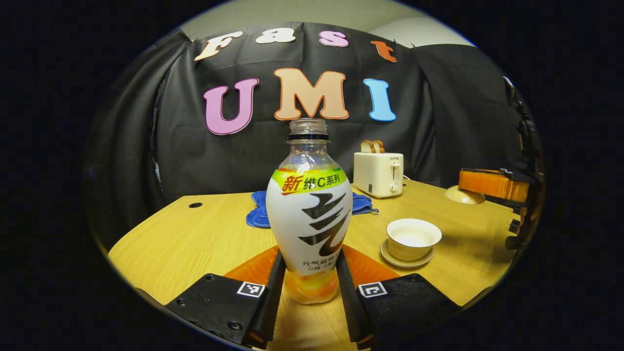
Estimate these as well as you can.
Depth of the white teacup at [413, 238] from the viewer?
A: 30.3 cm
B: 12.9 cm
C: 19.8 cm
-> C
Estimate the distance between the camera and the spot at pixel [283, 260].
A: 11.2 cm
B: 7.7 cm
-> A
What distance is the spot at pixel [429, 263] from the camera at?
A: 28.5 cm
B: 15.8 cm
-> B
